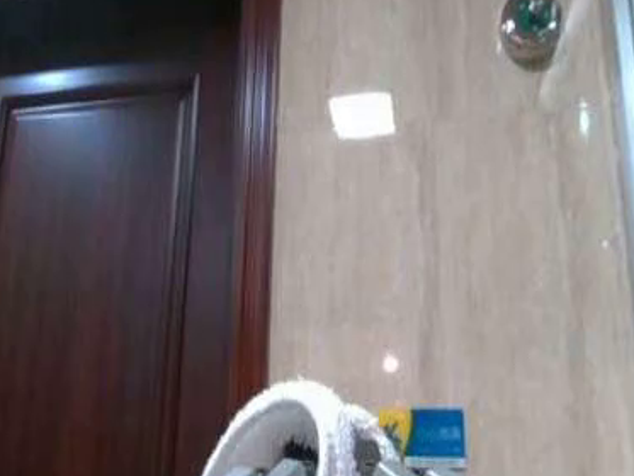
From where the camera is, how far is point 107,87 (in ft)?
3.558

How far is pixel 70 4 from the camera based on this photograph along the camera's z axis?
43.07 inches

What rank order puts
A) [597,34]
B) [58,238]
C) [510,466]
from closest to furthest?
[510,466], [597,34], [58,238]

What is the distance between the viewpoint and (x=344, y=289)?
83.8 centimetres

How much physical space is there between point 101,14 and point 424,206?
71.3cm

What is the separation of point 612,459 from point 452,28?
542mm

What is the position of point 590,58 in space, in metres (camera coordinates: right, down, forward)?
(0.418, -0.206, 0.868)

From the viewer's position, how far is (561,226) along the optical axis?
0.792 metres

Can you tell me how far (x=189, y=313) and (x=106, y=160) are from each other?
0.301 metres

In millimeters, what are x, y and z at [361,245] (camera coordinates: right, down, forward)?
(66, 9, 853)

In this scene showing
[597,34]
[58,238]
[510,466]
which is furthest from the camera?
[58,238]

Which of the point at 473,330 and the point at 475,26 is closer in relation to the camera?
the point at 473,330

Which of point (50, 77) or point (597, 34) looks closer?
point (597, 34)

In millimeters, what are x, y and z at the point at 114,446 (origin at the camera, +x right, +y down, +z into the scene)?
(-338, 259, 895)

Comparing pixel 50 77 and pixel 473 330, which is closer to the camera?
pixel 473 330

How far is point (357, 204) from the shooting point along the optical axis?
34.35 inches

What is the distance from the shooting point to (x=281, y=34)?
0.979 metres

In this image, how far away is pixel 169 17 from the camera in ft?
3.600

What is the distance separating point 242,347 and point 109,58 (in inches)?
22.12

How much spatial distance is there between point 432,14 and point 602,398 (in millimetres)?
519

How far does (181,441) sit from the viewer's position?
875 millimetres

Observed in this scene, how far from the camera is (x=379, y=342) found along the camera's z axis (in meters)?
0.803

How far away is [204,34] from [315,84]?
0.911 feet
